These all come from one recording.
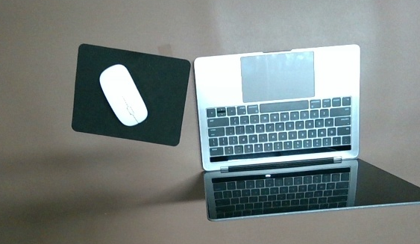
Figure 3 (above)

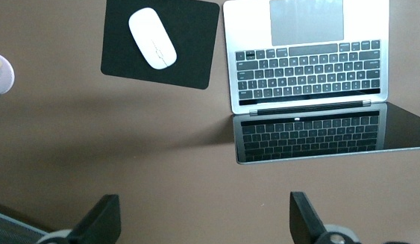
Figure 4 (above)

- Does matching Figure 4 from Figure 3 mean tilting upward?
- no
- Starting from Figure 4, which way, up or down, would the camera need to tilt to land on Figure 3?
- up
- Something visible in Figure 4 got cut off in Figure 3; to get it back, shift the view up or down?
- down
